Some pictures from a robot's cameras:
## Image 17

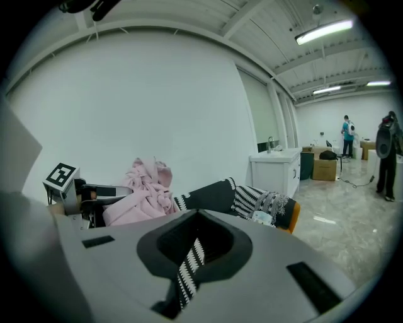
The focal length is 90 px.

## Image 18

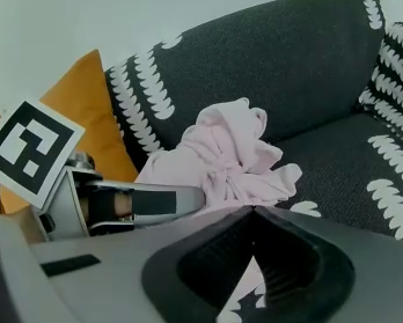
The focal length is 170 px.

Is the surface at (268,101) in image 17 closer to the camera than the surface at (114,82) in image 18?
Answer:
no
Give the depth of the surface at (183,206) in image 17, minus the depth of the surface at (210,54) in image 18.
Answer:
15.2 inches
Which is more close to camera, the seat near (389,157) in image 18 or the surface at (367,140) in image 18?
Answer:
the seat near (389,157) in image 18
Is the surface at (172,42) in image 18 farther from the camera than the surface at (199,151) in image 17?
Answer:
no
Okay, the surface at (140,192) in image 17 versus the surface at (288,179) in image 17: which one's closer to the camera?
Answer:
the surface at (140,192) in image 17
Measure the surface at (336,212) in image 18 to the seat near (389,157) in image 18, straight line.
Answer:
5.5 inches
